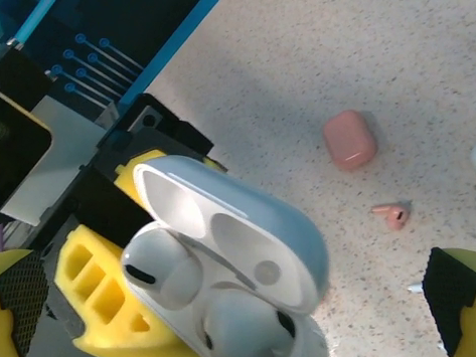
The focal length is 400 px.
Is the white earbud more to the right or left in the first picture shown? left
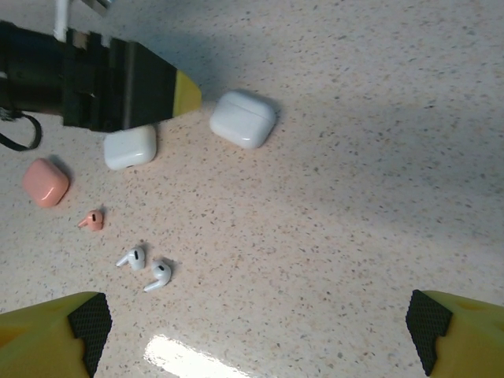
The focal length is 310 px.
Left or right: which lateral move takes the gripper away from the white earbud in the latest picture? right
